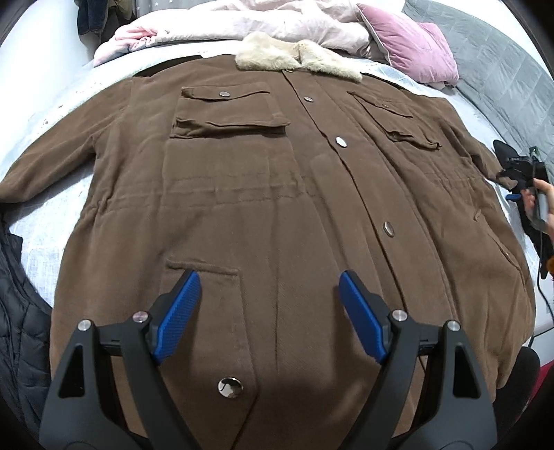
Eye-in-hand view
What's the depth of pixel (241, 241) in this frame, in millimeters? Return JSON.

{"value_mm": 146}

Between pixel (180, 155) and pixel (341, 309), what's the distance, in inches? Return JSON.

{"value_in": 7.1}

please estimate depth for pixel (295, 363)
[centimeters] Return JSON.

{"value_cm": 10.5}

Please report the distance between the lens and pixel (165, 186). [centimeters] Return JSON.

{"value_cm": 16.1}

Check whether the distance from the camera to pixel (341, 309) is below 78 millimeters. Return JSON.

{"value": false}

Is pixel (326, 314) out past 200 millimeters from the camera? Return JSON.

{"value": false}

